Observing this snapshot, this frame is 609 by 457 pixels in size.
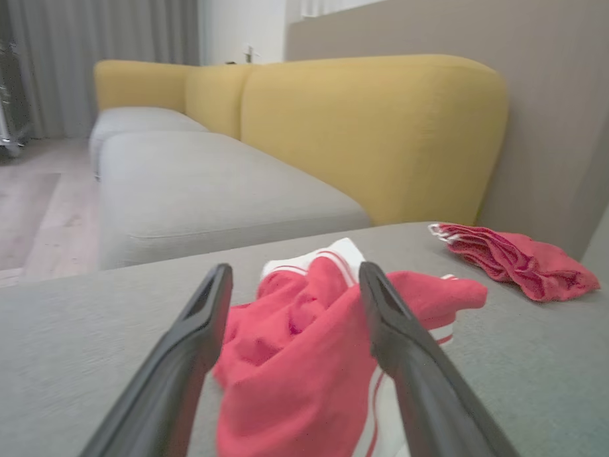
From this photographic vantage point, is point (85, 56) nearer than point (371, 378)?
No

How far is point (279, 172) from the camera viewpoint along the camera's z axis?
0.922m

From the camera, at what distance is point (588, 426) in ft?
0.744

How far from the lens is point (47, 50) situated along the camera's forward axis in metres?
2.681

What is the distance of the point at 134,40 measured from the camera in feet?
9.783

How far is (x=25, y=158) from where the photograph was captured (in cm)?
215.8

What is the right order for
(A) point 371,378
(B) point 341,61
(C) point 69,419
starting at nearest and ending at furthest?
(A) point 371,378 → (C) point 69,419 → (B) point 341,61

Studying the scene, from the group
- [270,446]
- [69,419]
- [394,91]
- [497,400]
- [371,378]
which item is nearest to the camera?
[270,446]

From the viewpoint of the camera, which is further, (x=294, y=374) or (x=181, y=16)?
(x=181, y=16)

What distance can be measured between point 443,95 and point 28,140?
3.285 meters

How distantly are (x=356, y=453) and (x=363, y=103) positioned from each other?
832 mm

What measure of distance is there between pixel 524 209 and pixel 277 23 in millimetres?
1636

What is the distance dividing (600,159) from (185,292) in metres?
0.921

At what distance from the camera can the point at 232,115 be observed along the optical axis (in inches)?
65.96

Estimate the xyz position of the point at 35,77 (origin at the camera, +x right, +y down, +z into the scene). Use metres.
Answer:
(-2.307, -1.303, 2.694)

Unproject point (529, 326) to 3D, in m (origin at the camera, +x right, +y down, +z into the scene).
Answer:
(0.234, 0.102, 0.334)

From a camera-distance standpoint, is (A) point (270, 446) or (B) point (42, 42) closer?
(A) point (270, 446)

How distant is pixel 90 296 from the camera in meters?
0.298

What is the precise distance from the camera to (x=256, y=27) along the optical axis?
2.073 metres

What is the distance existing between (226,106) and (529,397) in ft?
5.812

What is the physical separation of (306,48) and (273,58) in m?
0.339

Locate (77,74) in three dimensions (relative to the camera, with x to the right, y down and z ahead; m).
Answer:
(-2.020, -1.375, 2.841)

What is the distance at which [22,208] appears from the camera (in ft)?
4.622
